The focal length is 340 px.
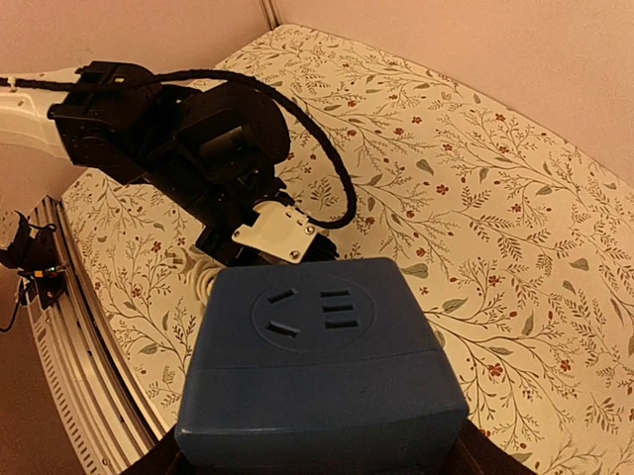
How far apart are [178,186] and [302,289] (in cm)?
20.8

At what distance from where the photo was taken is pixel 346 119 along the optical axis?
1.755ft

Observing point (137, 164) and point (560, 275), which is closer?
point (137, 164)

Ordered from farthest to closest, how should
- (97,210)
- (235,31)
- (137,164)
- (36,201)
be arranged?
1. (235,31)
2. (36,201)
3. (97,210)
4. (137,164)

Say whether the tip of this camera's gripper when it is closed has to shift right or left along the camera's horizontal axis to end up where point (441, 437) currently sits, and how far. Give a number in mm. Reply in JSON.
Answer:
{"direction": "right", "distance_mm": 24}

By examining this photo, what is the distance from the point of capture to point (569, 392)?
279mm

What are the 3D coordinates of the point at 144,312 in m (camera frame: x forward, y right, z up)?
(0.429, -0.248, -0.109)

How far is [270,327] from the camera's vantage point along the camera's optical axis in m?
0.078

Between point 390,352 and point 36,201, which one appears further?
point 36,201

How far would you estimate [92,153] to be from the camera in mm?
207

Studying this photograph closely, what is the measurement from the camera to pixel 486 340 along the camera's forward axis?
33.2 cm

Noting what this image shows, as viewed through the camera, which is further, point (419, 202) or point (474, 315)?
point (419, 202)

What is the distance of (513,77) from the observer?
17.44 inches

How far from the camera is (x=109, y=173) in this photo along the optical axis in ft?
0.740

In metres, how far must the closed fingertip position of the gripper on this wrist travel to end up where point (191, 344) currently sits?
0.352

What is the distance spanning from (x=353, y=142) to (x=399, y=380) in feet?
1.569

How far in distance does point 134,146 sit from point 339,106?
41.5 cm

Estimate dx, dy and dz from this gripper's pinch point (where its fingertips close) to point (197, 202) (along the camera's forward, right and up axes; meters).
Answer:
(0.185, -0.105, 0.081)

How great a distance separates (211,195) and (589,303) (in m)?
0.446

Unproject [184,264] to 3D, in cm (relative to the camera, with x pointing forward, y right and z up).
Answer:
(45.4, -19.0, -4.2)

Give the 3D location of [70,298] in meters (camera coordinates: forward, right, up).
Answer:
(0.465, -0.425, -0.108)

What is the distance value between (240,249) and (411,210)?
232 mm

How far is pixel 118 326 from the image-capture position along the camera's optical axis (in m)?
0.425

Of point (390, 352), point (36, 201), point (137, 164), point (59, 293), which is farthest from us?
point (36, 201)

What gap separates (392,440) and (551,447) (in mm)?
365

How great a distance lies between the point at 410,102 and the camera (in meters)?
0.531

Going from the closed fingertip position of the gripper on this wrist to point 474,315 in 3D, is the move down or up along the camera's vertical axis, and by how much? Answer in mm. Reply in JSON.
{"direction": "down", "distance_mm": 38}
